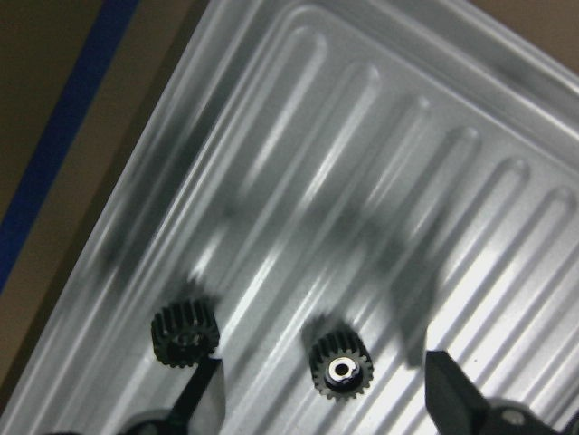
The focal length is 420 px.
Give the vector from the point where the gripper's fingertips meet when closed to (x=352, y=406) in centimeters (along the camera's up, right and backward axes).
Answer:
(-1.4, 1.1, 0.1)

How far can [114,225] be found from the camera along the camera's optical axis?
0.145 meters

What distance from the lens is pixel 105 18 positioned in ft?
0.439

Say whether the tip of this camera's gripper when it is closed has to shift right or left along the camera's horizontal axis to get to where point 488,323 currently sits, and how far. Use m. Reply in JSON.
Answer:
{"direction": "right", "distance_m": 0.060}

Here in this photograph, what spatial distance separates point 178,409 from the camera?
11.4 centimetres

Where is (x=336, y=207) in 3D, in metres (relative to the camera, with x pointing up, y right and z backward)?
(0.003, 0.016, -0.144)

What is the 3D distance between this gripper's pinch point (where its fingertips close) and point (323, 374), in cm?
1.6

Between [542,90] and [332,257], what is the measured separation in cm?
8.8

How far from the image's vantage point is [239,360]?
15.5 cm

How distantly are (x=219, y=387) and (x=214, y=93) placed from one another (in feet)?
0.322

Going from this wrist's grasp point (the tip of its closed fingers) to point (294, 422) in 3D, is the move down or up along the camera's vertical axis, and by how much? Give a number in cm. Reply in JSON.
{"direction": "down", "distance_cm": 2.0}

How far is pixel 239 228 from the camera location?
146mm

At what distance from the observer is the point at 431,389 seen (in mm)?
144

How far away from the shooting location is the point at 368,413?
0.159m

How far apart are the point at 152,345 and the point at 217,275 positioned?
0.118ft

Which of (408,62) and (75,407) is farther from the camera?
(75,407)

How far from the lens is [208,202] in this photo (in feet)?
0.472

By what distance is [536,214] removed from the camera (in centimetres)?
14.5

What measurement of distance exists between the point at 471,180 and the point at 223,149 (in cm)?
8.4

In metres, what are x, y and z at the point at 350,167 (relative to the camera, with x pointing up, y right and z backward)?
(0.017, 0.020, -0.142)

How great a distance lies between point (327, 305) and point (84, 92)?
0.110m

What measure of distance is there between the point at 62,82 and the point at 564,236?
0.584 feet

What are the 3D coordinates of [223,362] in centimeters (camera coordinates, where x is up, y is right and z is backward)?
(-5.1, -2.4, -14.9)
